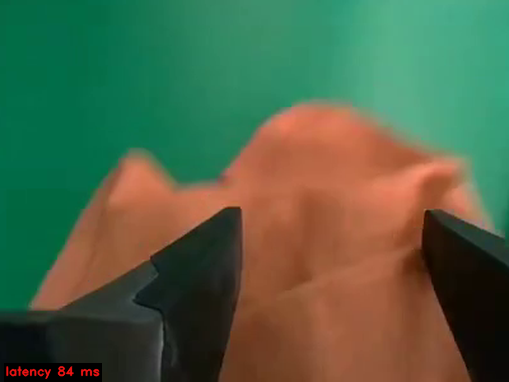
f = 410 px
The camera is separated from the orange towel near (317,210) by 0.11 m.
